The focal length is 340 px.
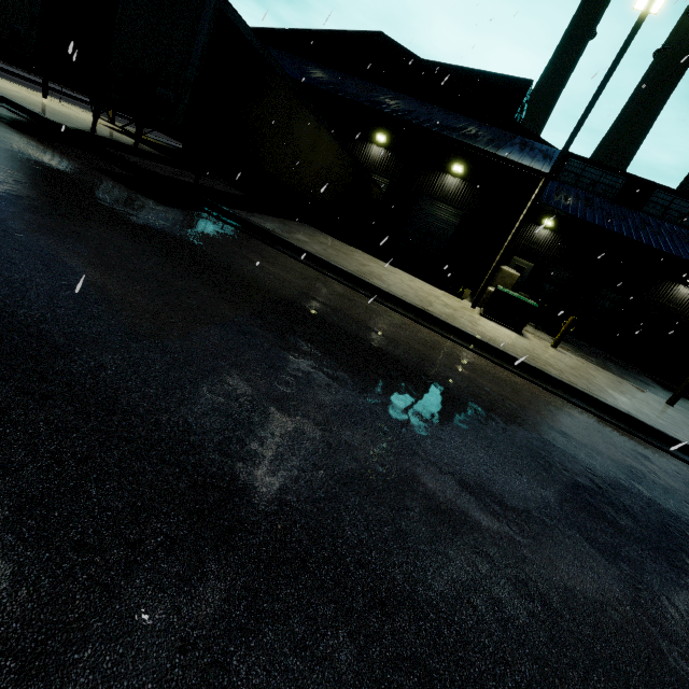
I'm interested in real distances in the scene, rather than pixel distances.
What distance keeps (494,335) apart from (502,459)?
6090mm

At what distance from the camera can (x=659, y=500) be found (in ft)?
16.0

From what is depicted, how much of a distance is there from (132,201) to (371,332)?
6232 mm

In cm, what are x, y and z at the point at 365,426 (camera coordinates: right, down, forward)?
(22, 85, 356)

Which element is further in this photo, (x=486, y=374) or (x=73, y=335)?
(x=486, y=374)

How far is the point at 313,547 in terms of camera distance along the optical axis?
7.07 ft

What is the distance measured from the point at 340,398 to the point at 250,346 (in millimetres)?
1249

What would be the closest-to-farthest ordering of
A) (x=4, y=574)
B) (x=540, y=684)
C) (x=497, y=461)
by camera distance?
1. (x=4, y=574)
2. (x=540, y=684)
3. (x=497, y=461)

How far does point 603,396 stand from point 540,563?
698 cm

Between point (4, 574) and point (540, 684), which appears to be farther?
point (540, 684)

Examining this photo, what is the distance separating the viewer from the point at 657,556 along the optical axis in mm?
3604

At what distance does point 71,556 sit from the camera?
5.35 feet

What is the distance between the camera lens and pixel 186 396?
9.51 feet

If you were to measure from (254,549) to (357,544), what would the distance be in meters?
0.70

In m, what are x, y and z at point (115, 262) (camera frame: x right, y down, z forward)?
(-3.09, -1.11, 4.65)

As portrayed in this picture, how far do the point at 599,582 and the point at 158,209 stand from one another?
982cm

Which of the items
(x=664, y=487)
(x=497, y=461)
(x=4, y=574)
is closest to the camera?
(x=4, y=574)

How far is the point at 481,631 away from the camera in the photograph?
6.93ft

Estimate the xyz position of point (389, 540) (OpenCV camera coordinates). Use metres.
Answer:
(0.31, 1.38, 2.43)

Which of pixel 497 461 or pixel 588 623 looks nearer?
pixel 588 623

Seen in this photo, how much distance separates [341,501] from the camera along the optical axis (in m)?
2.57

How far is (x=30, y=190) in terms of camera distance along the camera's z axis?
5.80m

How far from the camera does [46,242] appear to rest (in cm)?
435
